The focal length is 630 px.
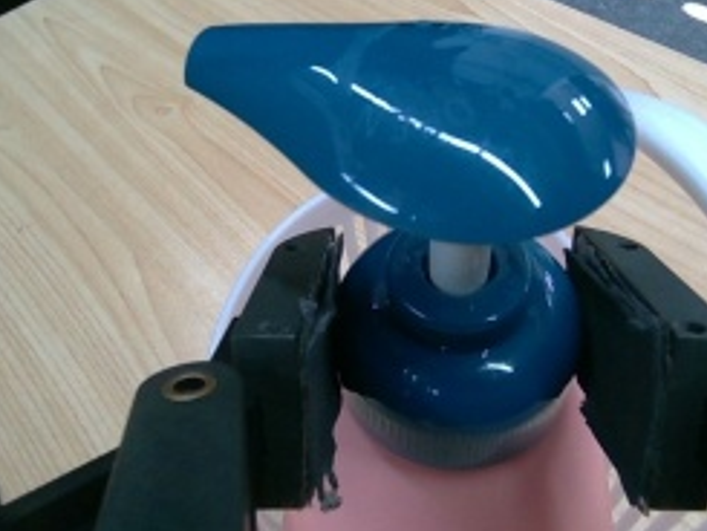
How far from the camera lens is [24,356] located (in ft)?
0.853

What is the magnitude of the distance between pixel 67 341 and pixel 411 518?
21.2 centimetres

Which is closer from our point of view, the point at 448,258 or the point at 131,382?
the point at 448,258

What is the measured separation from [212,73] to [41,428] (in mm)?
219

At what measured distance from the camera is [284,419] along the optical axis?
0.245 feet

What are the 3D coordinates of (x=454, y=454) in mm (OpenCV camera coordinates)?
(13, 24, 80)

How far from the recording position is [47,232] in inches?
11.70

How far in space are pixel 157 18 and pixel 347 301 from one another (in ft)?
1.173

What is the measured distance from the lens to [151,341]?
0.837 ft

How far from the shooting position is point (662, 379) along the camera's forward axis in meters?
0.070

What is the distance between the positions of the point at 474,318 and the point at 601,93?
28 millimetres

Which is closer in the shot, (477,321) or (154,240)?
(477,321)

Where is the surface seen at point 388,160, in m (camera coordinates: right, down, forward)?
(0.003, -0.010, 0.057)

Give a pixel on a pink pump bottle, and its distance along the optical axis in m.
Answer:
(454, 515), 0.085 m

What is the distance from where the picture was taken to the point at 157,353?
251 mm

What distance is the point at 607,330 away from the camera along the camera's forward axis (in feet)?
0.270

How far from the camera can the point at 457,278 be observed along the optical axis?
7.3 cm
